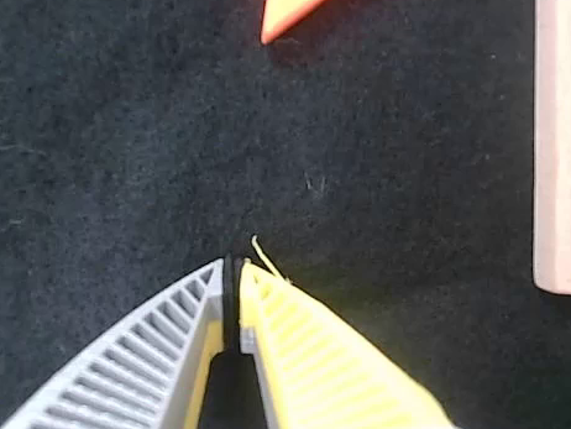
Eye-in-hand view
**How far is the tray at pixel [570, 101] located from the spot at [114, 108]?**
Estimated: 9.4 centimetres.

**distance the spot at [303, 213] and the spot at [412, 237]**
It comes to 2.3 centimetres.

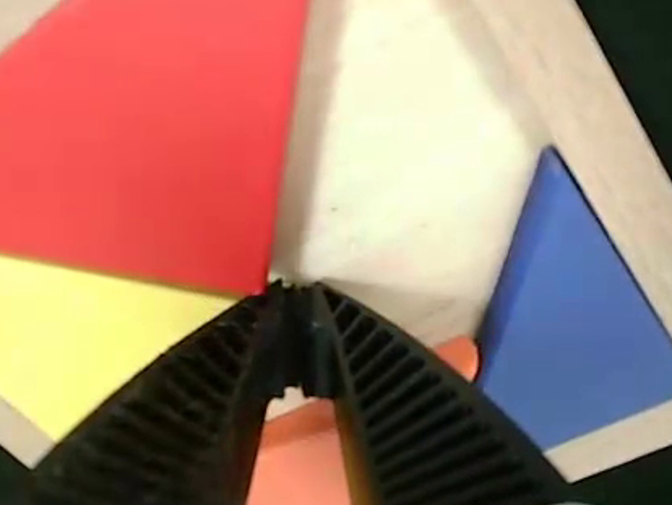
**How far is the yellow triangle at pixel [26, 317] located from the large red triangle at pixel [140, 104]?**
Estimated: 5.0 centimetres.

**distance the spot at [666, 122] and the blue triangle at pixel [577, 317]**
It comes to 3.6 centimetres.

